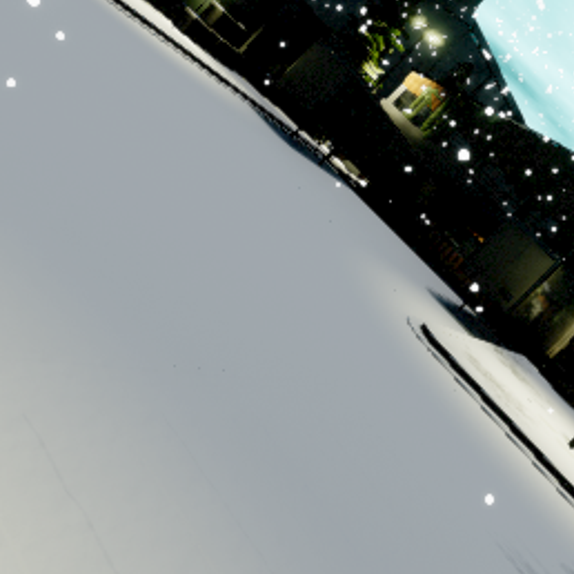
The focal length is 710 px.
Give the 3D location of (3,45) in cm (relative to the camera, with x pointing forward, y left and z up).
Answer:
(1144, 418, 368)

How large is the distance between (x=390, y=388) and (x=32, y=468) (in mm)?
7995

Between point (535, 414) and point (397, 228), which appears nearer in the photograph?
point (535, 414)

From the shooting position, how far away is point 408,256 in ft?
102

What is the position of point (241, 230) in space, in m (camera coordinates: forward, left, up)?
(13.08, 0.73, 1.04)

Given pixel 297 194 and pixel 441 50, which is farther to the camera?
pixel 441 50

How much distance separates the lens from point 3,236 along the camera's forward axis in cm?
670

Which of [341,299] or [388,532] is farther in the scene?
[341,299]

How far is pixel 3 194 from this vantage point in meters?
7.38

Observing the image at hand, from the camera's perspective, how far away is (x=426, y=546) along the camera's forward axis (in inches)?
309

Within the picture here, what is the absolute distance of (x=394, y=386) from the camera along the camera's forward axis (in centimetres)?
1224

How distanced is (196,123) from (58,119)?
8145 millimetres

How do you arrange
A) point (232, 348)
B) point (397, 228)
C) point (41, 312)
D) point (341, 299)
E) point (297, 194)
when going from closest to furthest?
point (41, 312) → point (232, 348) → point (341, 299) → point (297, 194) → point (397, 228)

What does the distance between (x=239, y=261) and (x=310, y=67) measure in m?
21.5

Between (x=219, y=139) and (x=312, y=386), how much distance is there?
11.2 meters

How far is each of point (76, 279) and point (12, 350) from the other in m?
1.65

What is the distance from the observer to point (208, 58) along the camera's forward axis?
31413 millimetres

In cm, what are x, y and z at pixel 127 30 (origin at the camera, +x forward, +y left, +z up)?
(2247, 468, 789)

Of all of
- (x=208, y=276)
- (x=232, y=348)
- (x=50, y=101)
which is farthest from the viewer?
(x=50, y=101)

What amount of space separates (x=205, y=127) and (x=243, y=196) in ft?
13.6

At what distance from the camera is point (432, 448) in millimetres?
10954

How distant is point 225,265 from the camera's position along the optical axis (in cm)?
1070

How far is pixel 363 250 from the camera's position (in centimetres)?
2246
